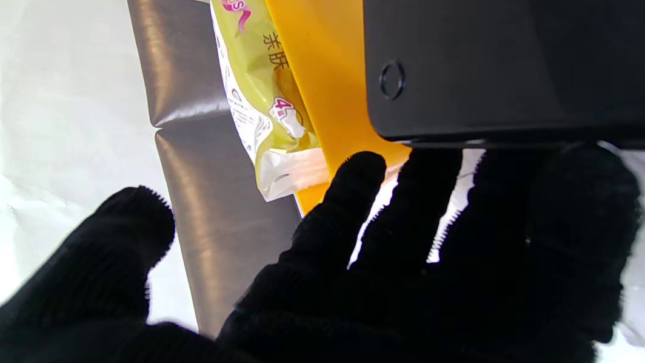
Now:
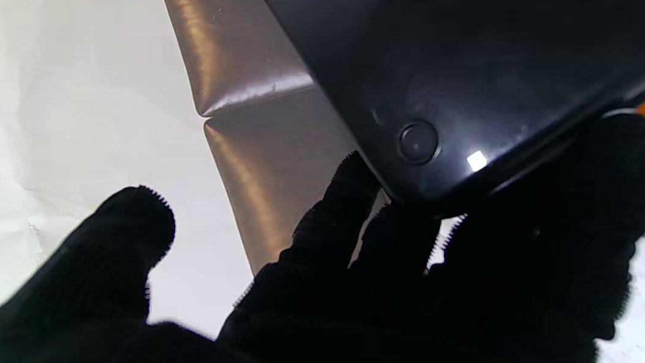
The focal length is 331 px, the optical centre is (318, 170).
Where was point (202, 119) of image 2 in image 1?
[154, 129]
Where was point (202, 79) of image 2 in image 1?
[158, 94]
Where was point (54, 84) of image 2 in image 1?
[31, 88]
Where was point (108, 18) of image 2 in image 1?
[81, 32]
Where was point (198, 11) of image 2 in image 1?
[160, 32]
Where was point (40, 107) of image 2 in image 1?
[18, 108]
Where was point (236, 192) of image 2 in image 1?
[176, 191]
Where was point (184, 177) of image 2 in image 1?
[135, 176]
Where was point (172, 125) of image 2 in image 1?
[129, 132]
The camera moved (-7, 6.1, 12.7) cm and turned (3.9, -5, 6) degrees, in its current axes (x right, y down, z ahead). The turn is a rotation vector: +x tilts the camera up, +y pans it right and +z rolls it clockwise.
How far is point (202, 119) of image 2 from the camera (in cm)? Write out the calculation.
Match in image 1: (154, 129)
Lens distortion: small
With the camera's turn undone = (154, 129) rotated by (-3.9, 5, -6) degrees = (187, 168)
Shift in y = 168 - 119 = 49 px
Pixels from centre = 168 - 170 = -2 px
Depth = (focal length · move down - pixels from centre · move ahead) / shift = (331 · 6.1 - (-2) · 12.7) / 49 = (2019.1 - (-25.4)) / 49 = 2044.5 / 49 = 41.7 cm
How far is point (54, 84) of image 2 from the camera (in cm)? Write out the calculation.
Match in image 1: (31, 88)
Lens distortion: small
With the camera's turn undone = (31, 88) rotated by (-3.9, 5, -6) degrees = (76, 143)
Shift in y = 143 - 84 = 59 px
Pixels from centre = 143 - 170 = -27 px
Depth = (focal length · move down - pixels from centre · move ahead) / shift = (331 · 6.1 - (-27) · 12.7) / 59 = (2019.1 - (-342.9)) / 59 = 2362 / 59 = 40.0 cm
